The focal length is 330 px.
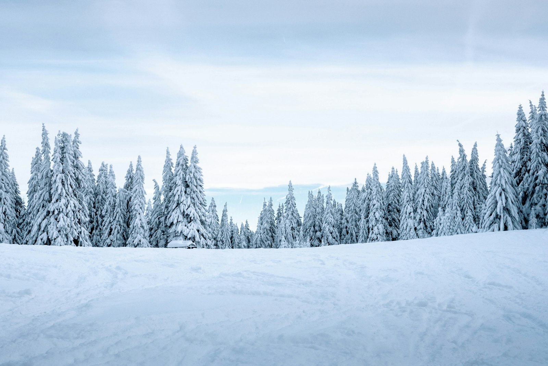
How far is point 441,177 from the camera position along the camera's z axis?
61438 millimetres

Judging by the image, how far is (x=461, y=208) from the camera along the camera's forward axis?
4688 centimetres

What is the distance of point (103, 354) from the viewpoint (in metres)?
5.80

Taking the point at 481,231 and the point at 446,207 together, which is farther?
the point at 446,207

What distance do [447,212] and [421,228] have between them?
496 cm

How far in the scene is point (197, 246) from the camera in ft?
124

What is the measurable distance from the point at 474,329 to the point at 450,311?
1.23 metres

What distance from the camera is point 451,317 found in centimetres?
778

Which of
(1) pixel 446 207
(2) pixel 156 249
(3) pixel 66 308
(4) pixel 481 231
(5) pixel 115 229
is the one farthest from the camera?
(1) pixel 446 207

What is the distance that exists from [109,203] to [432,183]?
53.5m

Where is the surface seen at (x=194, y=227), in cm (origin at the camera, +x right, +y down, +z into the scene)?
(-909, 506, 3809)

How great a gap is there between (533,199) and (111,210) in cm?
4825

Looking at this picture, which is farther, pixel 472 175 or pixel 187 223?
pixel 472 175

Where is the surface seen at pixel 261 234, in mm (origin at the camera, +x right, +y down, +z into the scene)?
(-2581, 10324, 67312)

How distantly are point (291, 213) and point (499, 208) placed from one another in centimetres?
3608

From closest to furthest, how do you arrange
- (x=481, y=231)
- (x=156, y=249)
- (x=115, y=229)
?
(x=156, y=249), (x=481, y=231), (x=115, y=229)

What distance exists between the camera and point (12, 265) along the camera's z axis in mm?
12422

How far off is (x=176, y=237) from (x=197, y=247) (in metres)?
2.77

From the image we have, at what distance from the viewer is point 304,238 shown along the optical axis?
6462 cm

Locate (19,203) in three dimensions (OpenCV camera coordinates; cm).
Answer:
(-3107, 251, 4088)

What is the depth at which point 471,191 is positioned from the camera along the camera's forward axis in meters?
46.9

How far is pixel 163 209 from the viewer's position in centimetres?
4416
